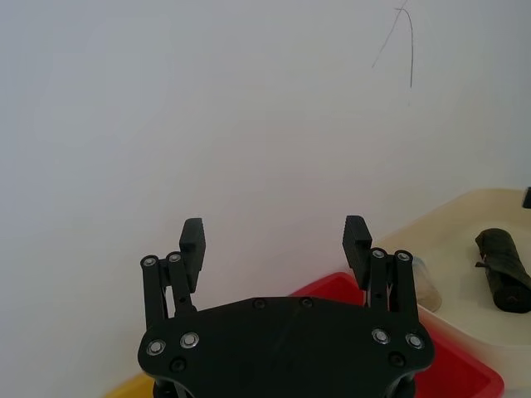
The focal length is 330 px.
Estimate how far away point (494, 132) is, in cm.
66.4
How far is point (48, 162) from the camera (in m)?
0.298
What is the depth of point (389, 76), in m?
0.485
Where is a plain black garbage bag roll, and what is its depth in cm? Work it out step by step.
Pixel: (502, 269)
Edges: (487, 280), (522, 263)
Size in pixels = sqrt((522 - 487)^2 + (280 - 263)^2) = 39 px
True size ≈ 5.7 cm
Depth = focal length * true size / size in pixels = 330 * 5.7 / 39 = 48.2 cm
